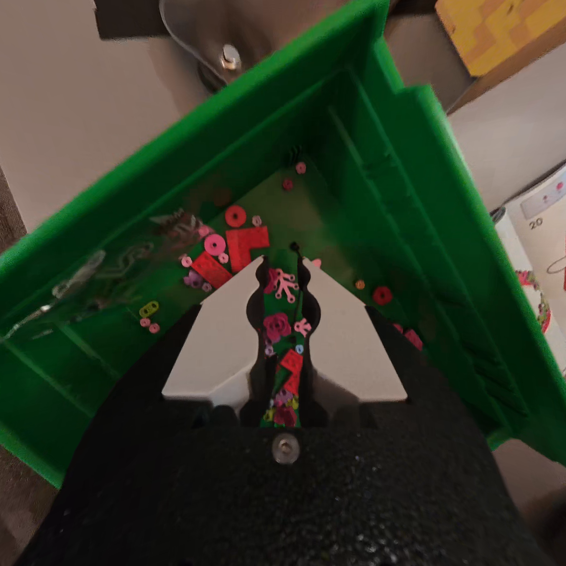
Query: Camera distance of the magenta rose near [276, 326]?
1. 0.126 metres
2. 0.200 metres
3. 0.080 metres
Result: 2
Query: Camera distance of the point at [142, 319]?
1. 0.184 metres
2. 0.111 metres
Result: 1
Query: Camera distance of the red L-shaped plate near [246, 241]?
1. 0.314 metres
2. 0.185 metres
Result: 2
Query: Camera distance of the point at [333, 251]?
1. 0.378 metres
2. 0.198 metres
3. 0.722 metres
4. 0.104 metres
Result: 2
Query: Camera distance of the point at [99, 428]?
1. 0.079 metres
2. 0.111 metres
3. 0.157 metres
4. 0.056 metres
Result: 4
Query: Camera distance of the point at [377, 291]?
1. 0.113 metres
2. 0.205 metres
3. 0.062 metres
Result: 2
